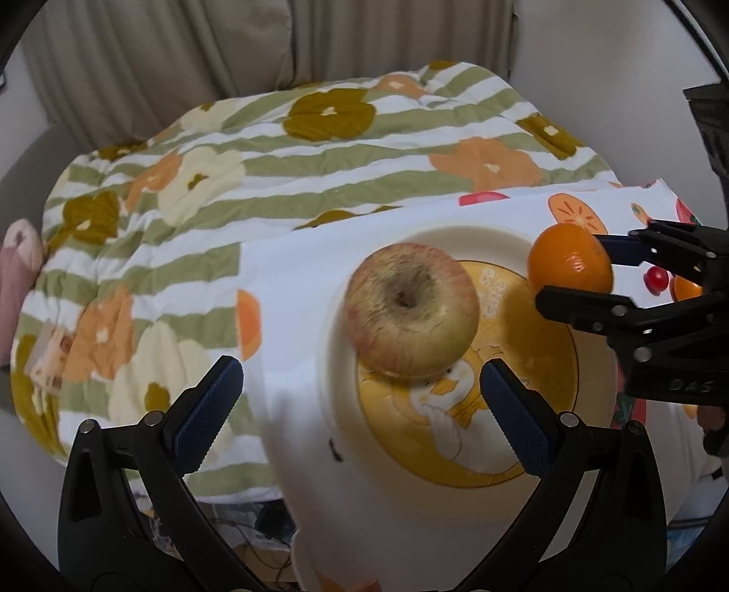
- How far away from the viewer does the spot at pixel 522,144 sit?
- 59.8 centimeters
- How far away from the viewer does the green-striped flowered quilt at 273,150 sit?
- 62.3 centimeters
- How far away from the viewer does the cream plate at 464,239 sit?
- 19.8 centimeters
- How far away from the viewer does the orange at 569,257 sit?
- 11.6 centimeters
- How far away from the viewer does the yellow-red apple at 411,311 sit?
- 12.5 centimeters
